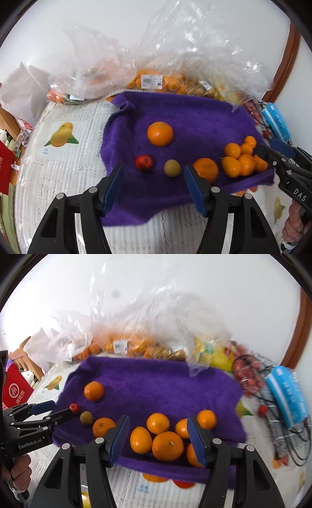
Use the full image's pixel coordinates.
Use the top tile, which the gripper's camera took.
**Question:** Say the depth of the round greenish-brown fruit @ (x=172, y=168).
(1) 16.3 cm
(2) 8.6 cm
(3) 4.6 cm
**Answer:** 1

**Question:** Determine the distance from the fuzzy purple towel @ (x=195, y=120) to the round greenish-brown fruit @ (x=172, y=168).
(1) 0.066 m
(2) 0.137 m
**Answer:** 2

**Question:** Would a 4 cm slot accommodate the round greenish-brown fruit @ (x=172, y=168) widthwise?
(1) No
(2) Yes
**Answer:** 2

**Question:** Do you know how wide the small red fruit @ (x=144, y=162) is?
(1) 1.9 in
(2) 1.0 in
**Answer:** 2

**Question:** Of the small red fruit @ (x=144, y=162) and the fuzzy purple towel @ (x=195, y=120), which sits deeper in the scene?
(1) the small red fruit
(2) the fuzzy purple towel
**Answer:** 2

